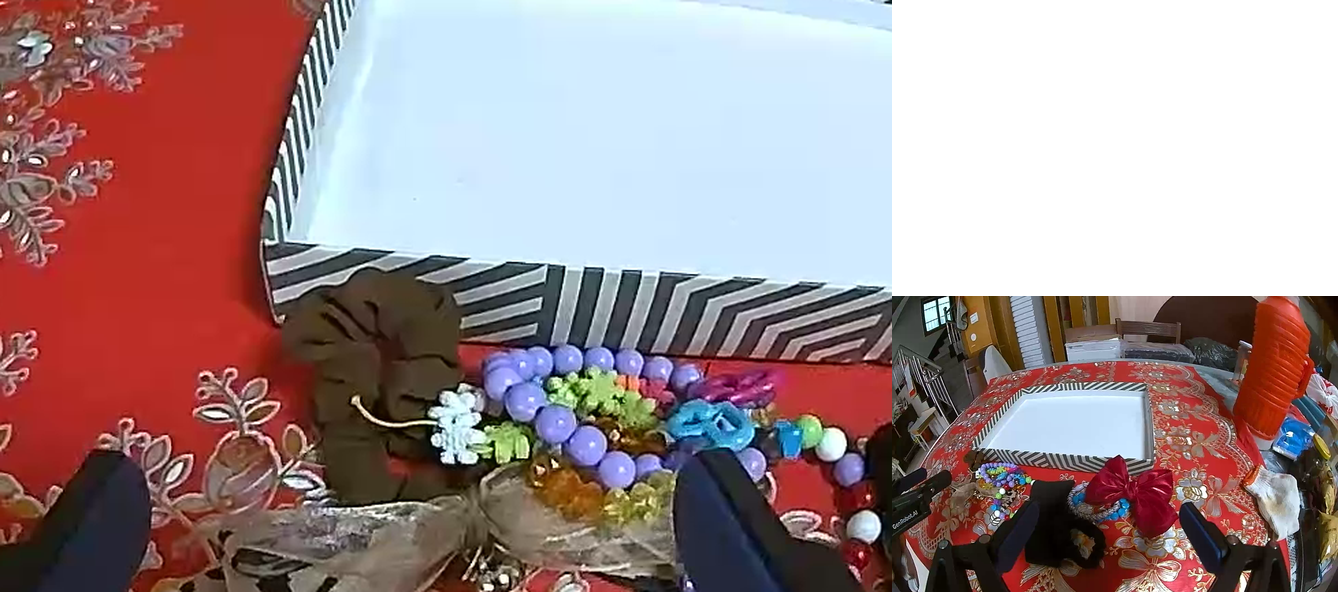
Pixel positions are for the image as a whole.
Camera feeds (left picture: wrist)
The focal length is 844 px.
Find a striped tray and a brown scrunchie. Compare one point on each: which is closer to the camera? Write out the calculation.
Striped tray: at (687, 314), depth ≈ 22.5 cm
Brown scrunchie: at (381, 351), depth ≈ 20.4 cm
Depths: 20.4 < 22.5
Closer to the camera: brown scrunchie
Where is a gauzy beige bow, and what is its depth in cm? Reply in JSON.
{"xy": [358, 569], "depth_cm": 16.9}
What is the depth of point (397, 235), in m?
0.278
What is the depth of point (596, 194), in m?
0.293
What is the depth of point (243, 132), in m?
0.323
